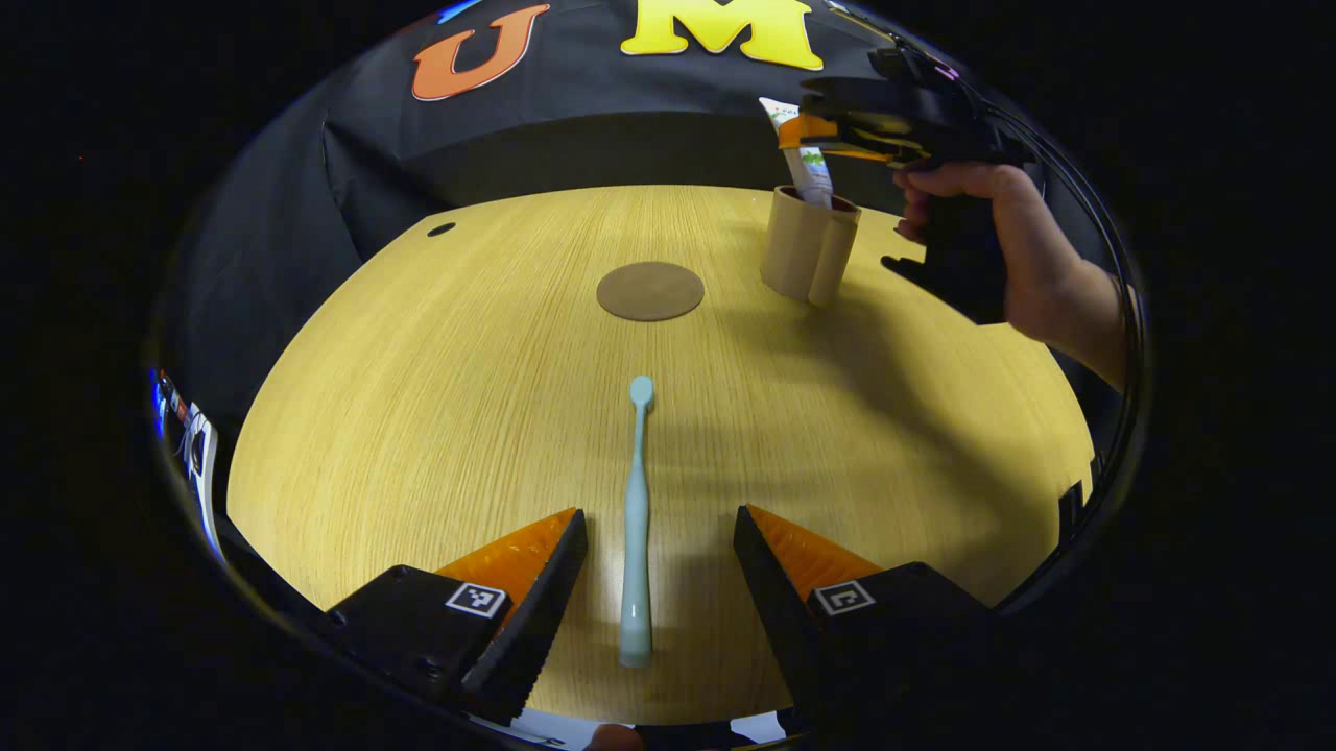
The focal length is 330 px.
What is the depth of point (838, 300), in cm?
29.2
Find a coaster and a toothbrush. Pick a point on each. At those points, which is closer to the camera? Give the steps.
Coaster: at (650, 290), depth ≈ 29.1 cm
Toothbrush: at (637, 522), depth ≈ 15.5 cm
Depths: 15.5 < 29.1
Closer: toothbrush
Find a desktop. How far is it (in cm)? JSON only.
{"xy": [418, 417], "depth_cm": 20.0}
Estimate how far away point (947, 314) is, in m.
0.296
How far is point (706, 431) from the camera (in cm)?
20.0
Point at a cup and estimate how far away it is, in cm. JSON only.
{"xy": [809, 245], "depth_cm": 24.1}
